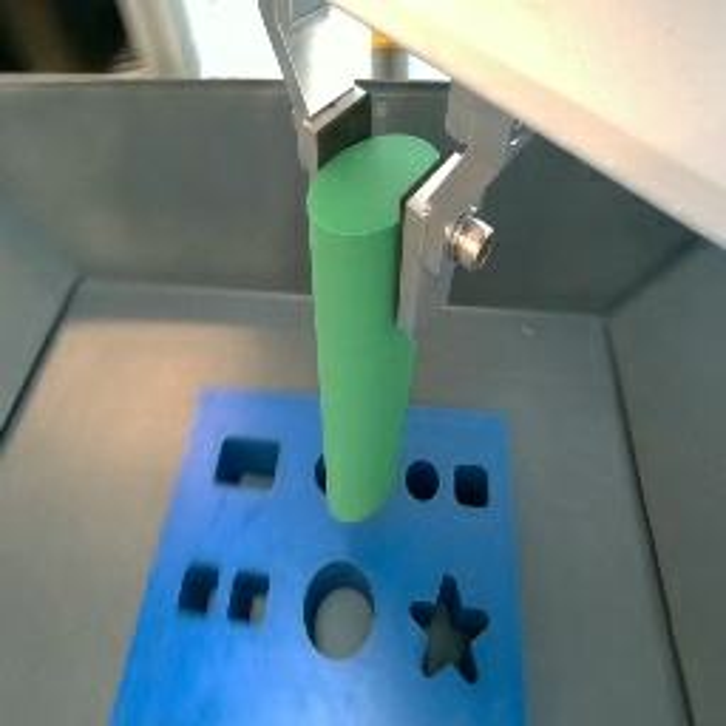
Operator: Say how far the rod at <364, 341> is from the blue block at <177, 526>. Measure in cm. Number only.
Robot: 21.5
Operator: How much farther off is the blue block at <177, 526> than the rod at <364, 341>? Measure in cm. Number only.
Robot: 15.4
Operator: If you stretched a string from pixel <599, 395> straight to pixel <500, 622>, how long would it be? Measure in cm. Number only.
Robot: 20.0
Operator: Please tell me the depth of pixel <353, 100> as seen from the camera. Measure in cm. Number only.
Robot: 12.6
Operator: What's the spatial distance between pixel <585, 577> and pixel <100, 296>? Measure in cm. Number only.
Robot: 48.8
